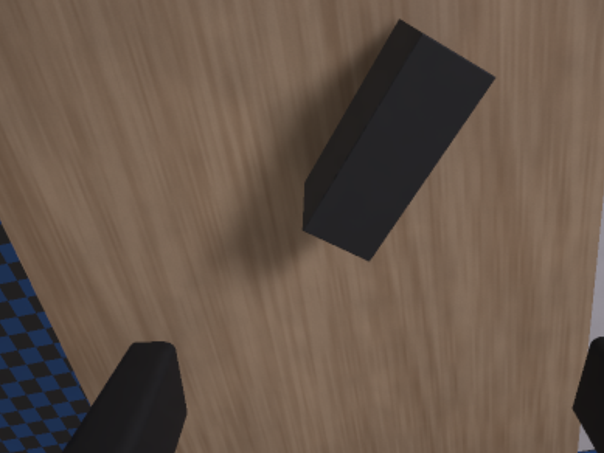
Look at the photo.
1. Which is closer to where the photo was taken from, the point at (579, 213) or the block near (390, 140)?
block near (390, 140)
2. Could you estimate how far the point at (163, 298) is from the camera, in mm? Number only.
284
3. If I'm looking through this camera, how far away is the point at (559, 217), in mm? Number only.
253
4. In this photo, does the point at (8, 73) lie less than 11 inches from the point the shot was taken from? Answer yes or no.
Yes
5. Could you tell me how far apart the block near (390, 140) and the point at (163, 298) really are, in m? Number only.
0.168
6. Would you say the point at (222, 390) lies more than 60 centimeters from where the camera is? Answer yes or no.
No
